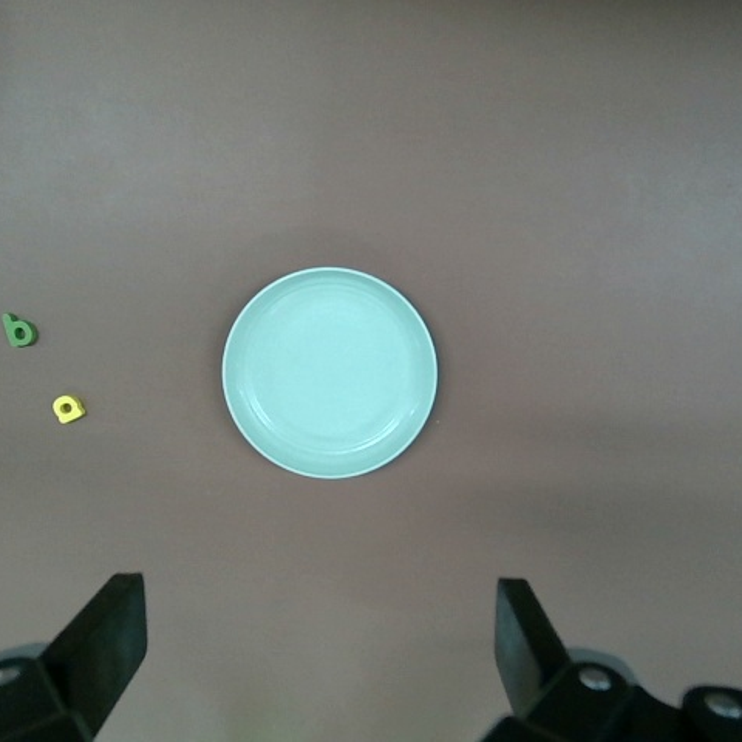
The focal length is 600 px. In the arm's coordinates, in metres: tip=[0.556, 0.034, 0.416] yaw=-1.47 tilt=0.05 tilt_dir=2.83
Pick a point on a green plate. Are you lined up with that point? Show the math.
Green plate: at (328, 373)
Where the gripper would land: (357, 367)
Error right in the picture ~ -0.029 m
Error up in the picture ~ -0.005 m
Picture right, in the arm's axes = (cos(yaw), sin(yaw)) = (cos(-1.47), sin(-1.47)) = (0.101, -0.995)
Picture up, in the arm's axes = (-sin(yaw), cos(yaw)) = (0.995, 0.101)
Move = error right * picture right + error up * picture up = -0.029 * (0.101, -0.995) + (-0.005) * (0.995, 0.101) = (-0.008, 0.028) m
Target = tip + move = (0.556, 0.034) + (-0.008, 0.028) = (0.548, 0.062) m
Length of the move = sqrt((-0.008)**2 + 0.028**2) = 0.029 m
Lined up (within 0.02 m)? 0.029 >= 0.02, so no
